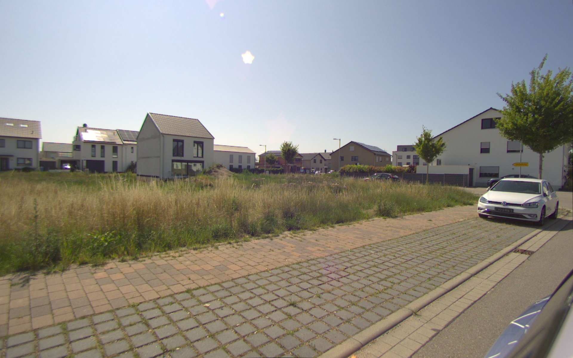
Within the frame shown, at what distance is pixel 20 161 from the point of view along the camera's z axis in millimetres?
50035

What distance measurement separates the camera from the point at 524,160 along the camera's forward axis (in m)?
33.3

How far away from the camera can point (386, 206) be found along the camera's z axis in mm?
10087

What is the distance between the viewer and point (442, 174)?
3515cm

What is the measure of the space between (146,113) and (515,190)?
153 feet

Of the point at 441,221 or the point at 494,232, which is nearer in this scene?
the point at 494,232

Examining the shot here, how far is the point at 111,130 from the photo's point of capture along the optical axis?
63480mm

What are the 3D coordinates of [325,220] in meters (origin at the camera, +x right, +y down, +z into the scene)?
(1.14, 1.16, 7.99)

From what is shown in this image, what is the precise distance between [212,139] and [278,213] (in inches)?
1562

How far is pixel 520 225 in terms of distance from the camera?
900 centimetres

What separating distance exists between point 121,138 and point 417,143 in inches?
2217

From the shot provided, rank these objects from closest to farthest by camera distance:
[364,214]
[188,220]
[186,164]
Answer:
[188,220]
[364,214]
[186,164]

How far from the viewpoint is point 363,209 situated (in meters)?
11.1

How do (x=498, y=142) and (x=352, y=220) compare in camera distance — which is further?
(x=498, y=142)

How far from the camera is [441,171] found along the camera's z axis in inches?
1441

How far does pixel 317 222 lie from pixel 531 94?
12.8m

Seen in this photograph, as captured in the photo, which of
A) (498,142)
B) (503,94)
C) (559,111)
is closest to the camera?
(559,111)

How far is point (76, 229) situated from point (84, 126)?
225ft

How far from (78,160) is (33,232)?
67902 millimetres

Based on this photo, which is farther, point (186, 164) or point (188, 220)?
point (186, 164)

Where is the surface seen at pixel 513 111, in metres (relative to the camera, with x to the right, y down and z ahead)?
(10.76, -2.88, 13.79)

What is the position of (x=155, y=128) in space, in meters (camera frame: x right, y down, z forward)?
(-18.20, -6.44, 42.42)

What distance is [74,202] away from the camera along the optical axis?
576 centimetres
